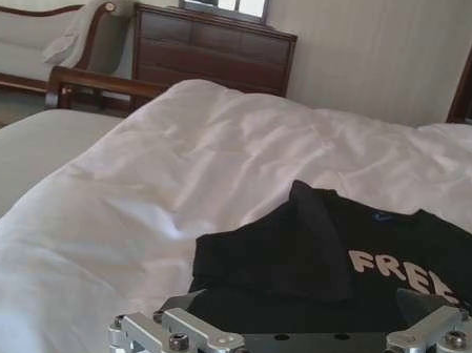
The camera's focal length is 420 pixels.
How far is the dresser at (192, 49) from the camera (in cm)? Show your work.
Physical size ≈ 114.5 cm
Opposite edges: (134, 42), (292, 62)
Size in pixels = sqrt((292 - 134)^2 + (62 - 42)^2) = 159 px
Depth = focal length * physical size / size in pixels = 420 * 114.5 / 159 = 302.5 cm
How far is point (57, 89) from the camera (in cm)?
161.6
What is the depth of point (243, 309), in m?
0.399
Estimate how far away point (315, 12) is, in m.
3.432
